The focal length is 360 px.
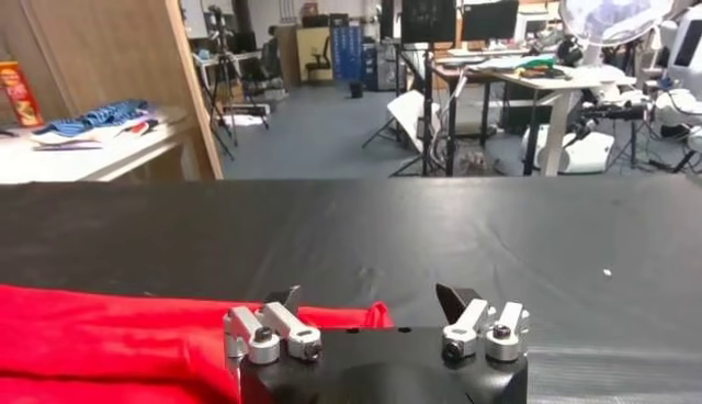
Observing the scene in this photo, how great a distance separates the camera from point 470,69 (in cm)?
201.9

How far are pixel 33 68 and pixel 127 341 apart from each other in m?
1.55

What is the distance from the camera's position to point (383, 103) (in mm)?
5024

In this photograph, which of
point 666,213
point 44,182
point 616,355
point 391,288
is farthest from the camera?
point 44,182

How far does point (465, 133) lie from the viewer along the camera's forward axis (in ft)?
10.92

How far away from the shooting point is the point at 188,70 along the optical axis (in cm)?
98.6

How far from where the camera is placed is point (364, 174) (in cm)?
278.2

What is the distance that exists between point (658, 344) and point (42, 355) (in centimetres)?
48.3

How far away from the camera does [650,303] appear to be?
31.2 centimetres

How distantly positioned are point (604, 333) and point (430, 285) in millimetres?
146

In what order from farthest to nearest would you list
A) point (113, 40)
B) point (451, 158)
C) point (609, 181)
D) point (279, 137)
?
1. point (279, 137)
2. point (451, 158)
3. point (113, 40)
4. point (609, 181)

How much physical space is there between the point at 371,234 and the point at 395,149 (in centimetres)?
288.8

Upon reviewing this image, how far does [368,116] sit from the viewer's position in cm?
436.9

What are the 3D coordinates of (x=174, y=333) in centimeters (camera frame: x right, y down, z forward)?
(-14.7, 10.3, 29.5)

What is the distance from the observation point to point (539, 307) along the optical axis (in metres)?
0.32

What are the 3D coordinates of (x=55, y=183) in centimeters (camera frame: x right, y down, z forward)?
(-57.3, -4.5, 68.7)

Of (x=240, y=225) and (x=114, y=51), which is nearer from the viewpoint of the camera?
(x=240, y=225)

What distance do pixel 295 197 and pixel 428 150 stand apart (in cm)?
186.7

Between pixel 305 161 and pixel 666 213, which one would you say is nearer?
pixel 666 213

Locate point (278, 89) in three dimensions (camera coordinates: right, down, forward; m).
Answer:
(-1.187, -1.862, 5.703)

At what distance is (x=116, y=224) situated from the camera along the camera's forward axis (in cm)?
52.1

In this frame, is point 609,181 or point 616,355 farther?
point 609,181

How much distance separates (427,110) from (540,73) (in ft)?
2.56
